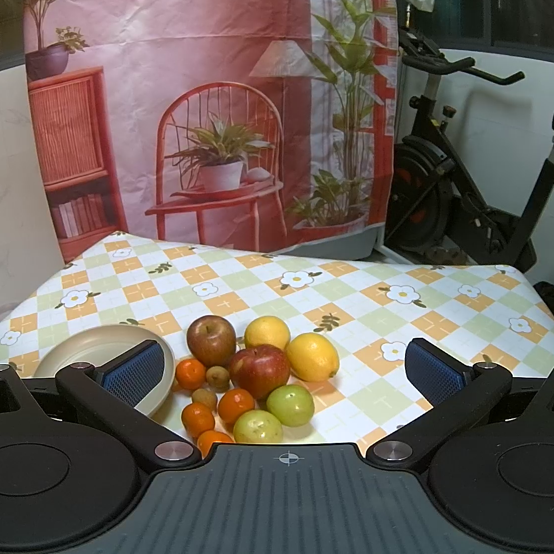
**Which object has the greater depth, the plate at column 95, row 346 or the red apple at column 261, row 368?**
the plate

**narrower than 2 inches, the red apple at column 261, row 368?**
no

**Please tell me the depth of the big yellow lemon at column 314, row 357 as seen from the camera. Use inches. A rough figure will do.**
16 inches

